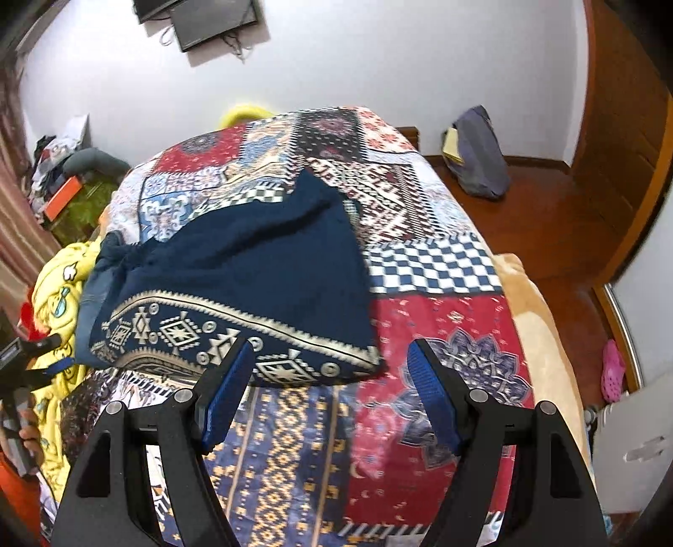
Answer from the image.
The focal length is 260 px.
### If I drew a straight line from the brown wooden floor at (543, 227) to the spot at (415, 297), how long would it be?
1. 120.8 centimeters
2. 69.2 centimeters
1.

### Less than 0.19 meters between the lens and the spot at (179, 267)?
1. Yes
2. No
2.

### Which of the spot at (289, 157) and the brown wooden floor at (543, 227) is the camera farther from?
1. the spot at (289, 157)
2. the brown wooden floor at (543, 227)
2.

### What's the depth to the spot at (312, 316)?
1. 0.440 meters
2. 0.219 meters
2.

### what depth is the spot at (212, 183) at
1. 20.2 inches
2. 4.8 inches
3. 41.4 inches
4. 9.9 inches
1.

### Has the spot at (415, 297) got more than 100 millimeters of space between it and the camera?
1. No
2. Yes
2.

